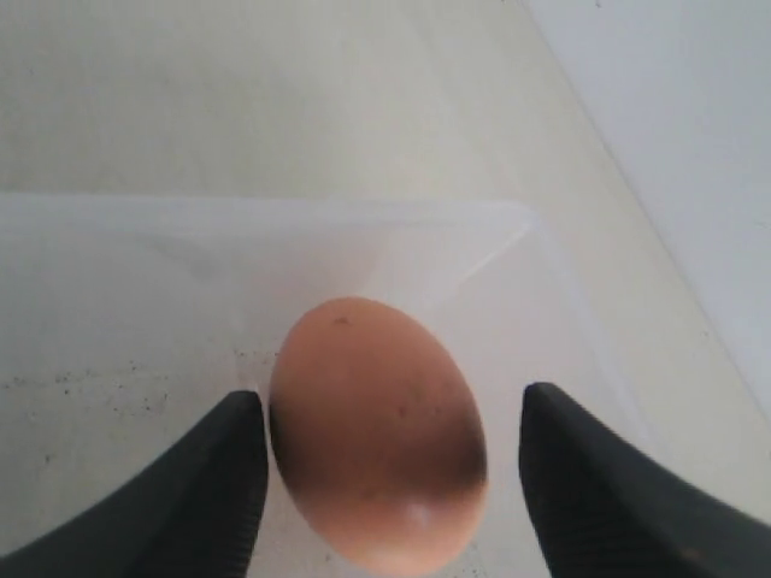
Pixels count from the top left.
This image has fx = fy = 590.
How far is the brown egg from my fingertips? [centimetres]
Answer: 1.5
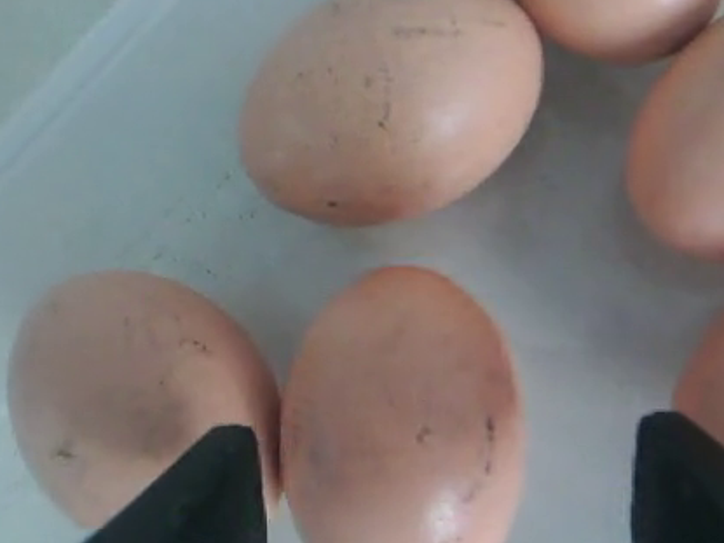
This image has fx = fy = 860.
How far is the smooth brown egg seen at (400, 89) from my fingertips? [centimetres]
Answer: 6.2
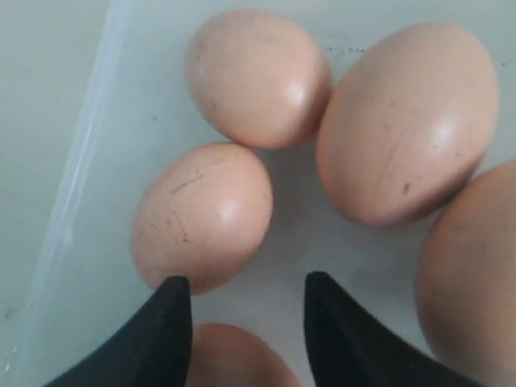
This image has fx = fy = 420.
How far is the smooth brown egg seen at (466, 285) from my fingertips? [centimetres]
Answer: 5.6
